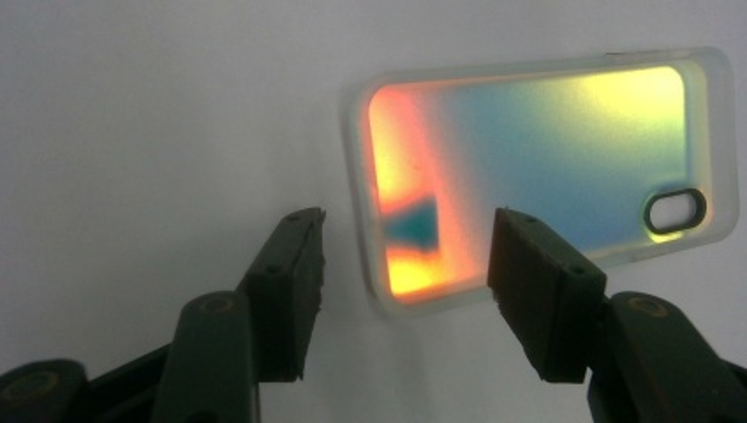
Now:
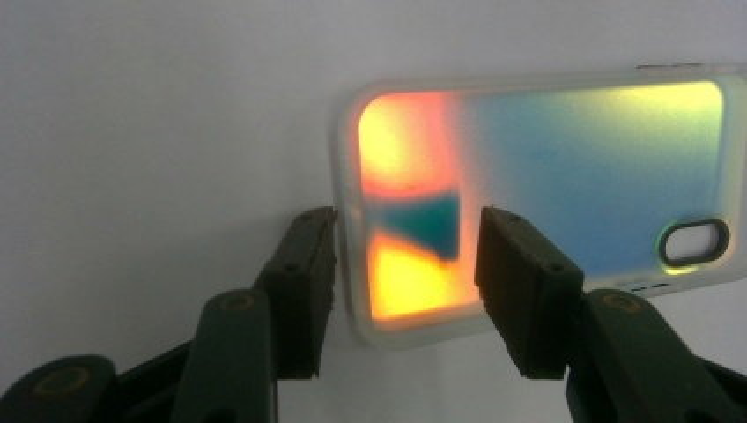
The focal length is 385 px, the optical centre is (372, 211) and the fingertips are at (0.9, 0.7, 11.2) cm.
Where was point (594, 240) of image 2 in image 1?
[584, 213]
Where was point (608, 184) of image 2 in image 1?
[591, 160]
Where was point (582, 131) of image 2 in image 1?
[562, 113]
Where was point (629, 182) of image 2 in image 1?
[609, 158]
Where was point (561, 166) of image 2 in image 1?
[547, 145]
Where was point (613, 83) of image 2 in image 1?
[586, 69]
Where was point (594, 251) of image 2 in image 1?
[585, 224]
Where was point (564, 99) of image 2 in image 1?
[544, 85]
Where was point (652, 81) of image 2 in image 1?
[619, 67]
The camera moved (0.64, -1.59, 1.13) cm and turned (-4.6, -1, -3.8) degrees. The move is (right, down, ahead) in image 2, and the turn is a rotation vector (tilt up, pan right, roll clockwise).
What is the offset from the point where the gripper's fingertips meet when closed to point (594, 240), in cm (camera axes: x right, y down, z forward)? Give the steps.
Same point in image 1: (584, 213)
Lens distortion: small
Corrected for the turn = (584, 213) rotated by (4.6, 1, 3.8) degrees = (594, 196)
Parallax in y = 196 - 240 = -44 px
Pixels from centre = 196 - 211 = -15 px
Depth = (focal length * move down - pixels from centre * move ahead) / parallax = (385 * (-1.59) - (-15) * 1.13) / (-44) = (-612.15 - (-16.95)) / (-44) = -595.2 / (-44) = 13.5 cm
Right of the camera = (x - centre x) * depth / focal length = (594 - 372) * 13.5 / 385 = 7.8 cm
Down from the camera = (y - centre y) * depth / focal length = (240 - 211) * 13.5 / 385 = 1.0 cm
Offset = (right, down, depth) - fingertips = (7.8, 1.0, 13.5) - (0.9, 0.7, 11.2) = (6.9, 0.3, 2.3) cm
Between the fingers? no
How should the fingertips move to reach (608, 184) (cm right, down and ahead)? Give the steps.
Same point in image 1: (591, 160)
Lens distortion: small
Corrected for the turn = (591, 160) rotated by (4.6, 1, 3.8) degrees = (607, 143)
Parallax in y = 143 - 184 = -41 px
Pixels from centre = 143 - 211 = -68 px
Depth = (focal length * move down - pixels from centre * move ahead) / parallax = (385 * (-1.59) - (-68) * 1.13) / (-41) = (-612.15 - (-76.84)) / (-41) = -535.31 / (-41) = 13.1 cm
Right of the camera = (x - centre x) * depth / focal length = (608 - 372) * 13.1 / 385 = 8.0 cm
Down from the camera = (y - centre y) * depth / focal length = (184 - 211) * 13.1 / 385 = -0.9 cm
Offset = (right, down, depth) - fingertips = (8.0, -0.9, 13.1) - (0.9, 0.7, 11.2) = (7.1, -1.6, 1.9) cm
Between the fingers? no
